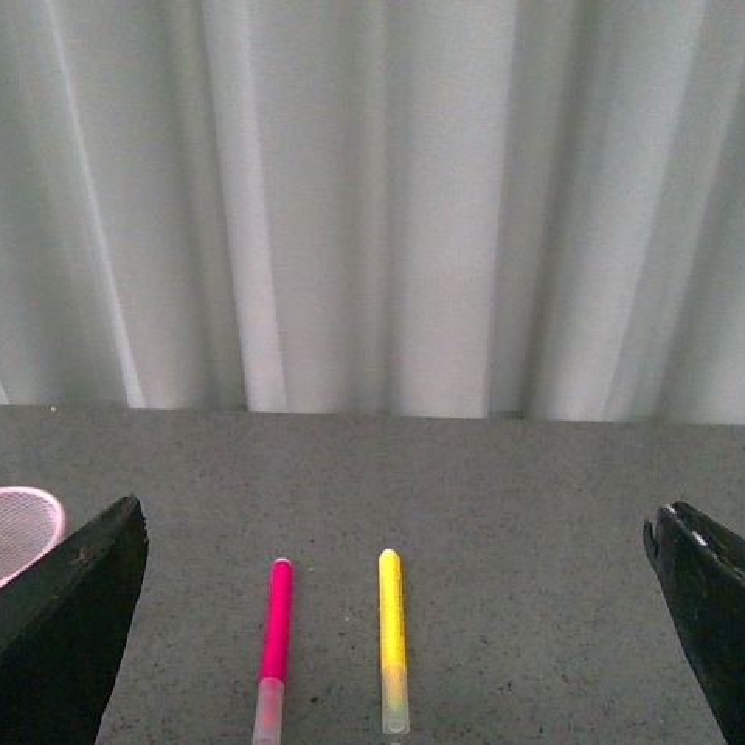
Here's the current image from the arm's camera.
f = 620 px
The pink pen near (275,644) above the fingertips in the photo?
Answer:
No.
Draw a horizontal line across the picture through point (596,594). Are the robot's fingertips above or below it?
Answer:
Above.
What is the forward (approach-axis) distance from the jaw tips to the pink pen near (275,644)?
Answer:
Approximately 17.6 centimetres.
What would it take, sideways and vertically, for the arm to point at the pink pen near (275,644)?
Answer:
4.9 centimetres left; 26.9 centimetres down.
